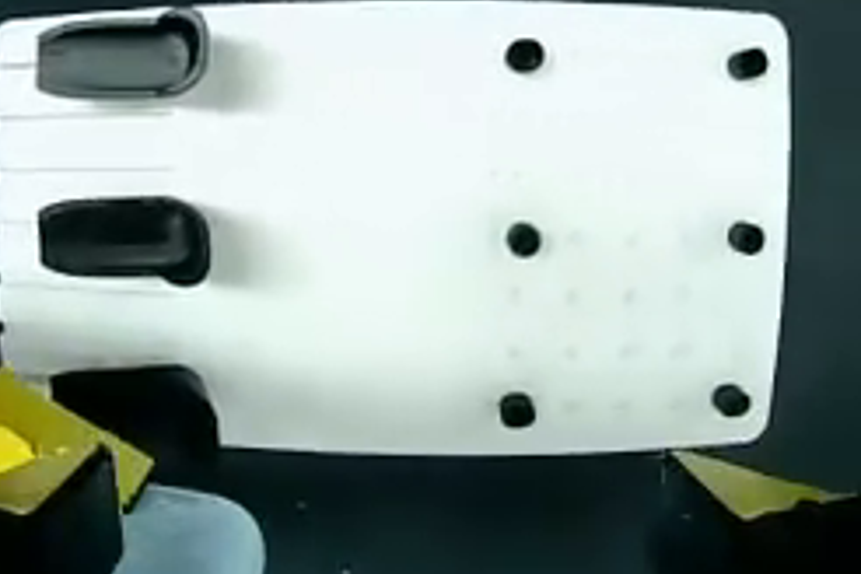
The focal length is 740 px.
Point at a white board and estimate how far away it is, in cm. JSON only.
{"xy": [358, 148], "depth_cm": 24.7}
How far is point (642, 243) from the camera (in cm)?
24.3
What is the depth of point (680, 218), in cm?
24.1
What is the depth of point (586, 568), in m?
0.26
